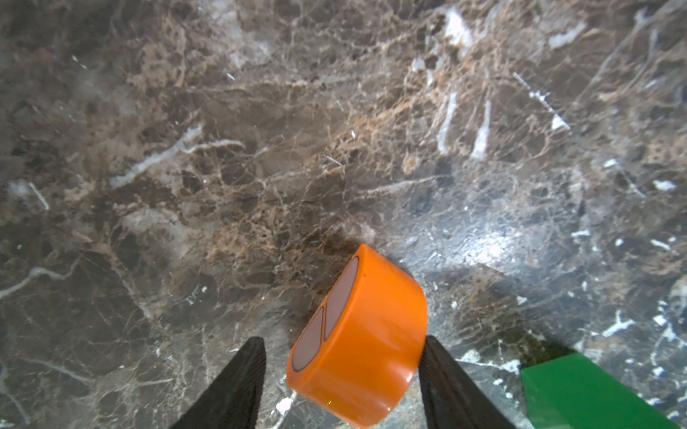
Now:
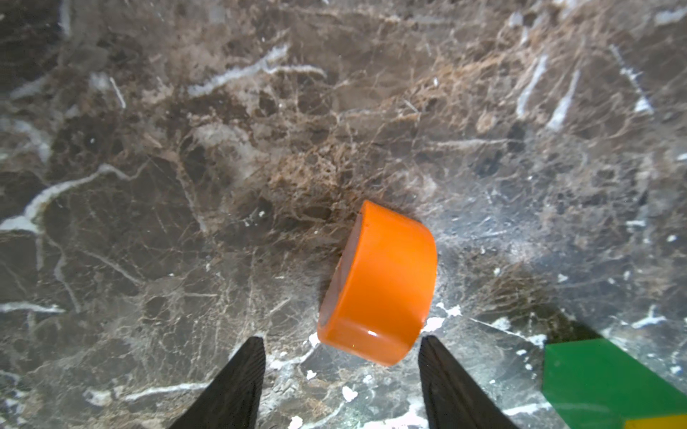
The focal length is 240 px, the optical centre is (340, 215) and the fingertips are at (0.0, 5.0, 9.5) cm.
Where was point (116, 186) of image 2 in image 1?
[50, 287]
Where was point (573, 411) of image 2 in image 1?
out of view
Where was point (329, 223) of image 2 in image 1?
[275, 287]
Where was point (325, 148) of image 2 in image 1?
[257, 214]
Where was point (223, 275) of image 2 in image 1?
[175, 358]
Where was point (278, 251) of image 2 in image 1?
[227, 324]
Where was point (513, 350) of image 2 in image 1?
[489, 382]
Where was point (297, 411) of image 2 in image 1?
out of view
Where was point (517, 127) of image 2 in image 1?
[443, 162]
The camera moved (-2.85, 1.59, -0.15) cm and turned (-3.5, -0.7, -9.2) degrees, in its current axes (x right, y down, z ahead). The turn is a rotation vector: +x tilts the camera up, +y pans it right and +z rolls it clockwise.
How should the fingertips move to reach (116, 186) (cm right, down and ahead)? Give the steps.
In image 1: (50, 287)
Lens distortion: small
Corrected for the turn = (50, 287) rotated by (3.5, 0.7, 9.2) degrees = (54, 225)
Shift in x = 54 − 116 = -62 px
Pixels from centre = 54 − 340 = -286 px
Depth = (focal length × move right − pixels from centre × move ahead) / shift = (240 × (-2.85) − (-286) × (-0.15)) / (-62) = (-684 − 42.9) / (-62) = -726.9 / (-62) = 11.7 cm
Right of the camera = (x − centre x) × depth / focal length = (116 − 340) × 11.7 / 240 = -10.9 cm
Down from the camera = (y − centre y) × depth / focal length = (186 − 215) × 11.7 / 240 = -1.4 cm
Offset = (right, down, depth) − fingertips = (-10.9, -1.4, 11.7) − (0.0, 5.0, 9.5) = (-10.9, -6.4, 2.2) cm
Between the fingers? no
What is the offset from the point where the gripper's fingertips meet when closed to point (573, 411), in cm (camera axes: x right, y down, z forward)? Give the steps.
In image 1: out of view, so can't triangulate
Depth ≈ 11.6 cm
Right of the camera ≈ 11.3 cm
Down from the camera ≈ 8.9 cm
Offset = (right, down, depth) − fingertips = (11.3, 8.9, 11.6) − (0.0, 5.0, 9.5) = (11.3, 3.9, 2.1) cm
Between the fingers? no
